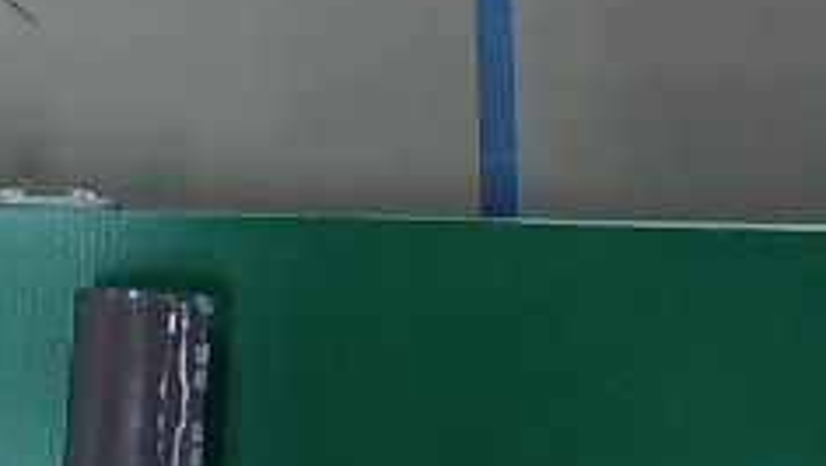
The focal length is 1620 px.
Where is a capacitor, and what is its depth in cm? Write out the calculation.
Location: (141, 338)
Edge pixels: (66, 409), (202, 417)
Apparent size = sqrt((202 - 66)^2 + (417 - 409)^2) = 136 px
Real size ≈ 3.0 cm
Distance = focal length * real size / apparent size = 1620 * 3.0 / 136 = 35.7 cm
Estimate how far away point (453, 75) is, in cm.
43.1
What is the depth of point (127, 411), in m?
0.351
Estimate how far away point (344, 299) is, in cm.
36.8
